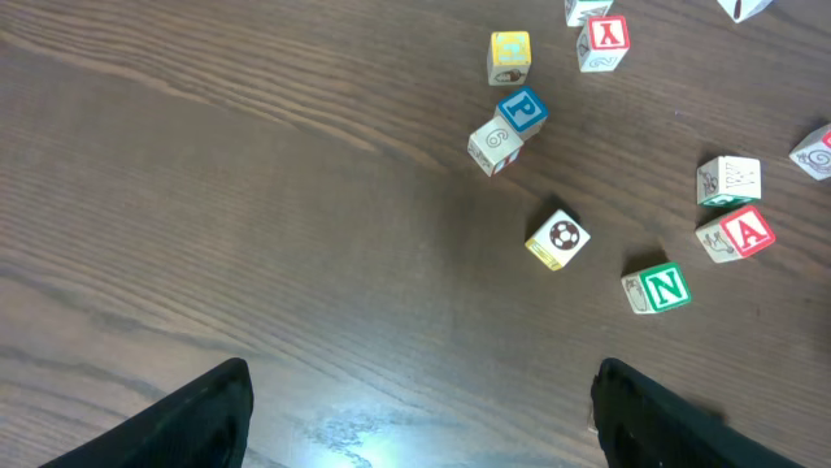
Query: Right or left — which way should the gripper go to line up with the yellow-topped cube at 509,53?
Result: right
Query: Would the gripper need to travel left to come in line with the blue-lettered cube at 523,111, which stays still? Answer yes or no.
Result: no
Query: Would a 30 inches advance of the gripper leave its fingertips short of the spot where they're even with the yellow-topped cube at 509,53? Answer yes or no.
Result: no
